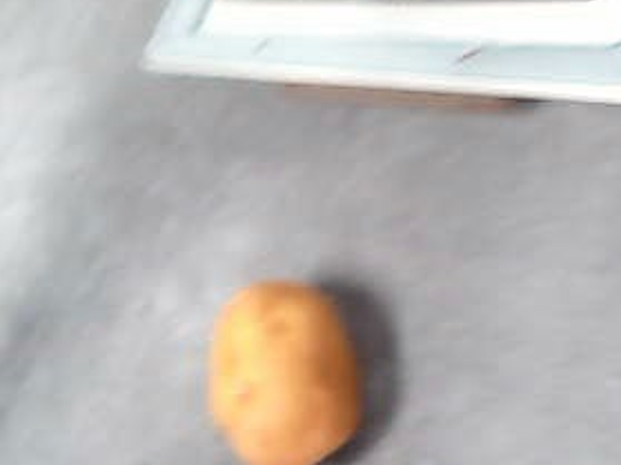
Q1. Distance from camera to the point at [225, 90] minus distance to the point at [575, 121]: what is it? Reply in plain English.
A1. Compared with the point at [575, 121], the point at [225, 90] is farther from the lens by 13.9 centimeters.

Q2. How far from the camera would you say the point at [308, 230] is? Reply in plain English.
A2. Measured from the camera, the point at [308, 230] is 50.6 centimeters away.

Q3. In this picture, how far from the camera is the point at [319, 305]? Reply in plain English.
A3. Along the camera's viewing axis, the point at [319, 305] is 43.8 centimeters out.

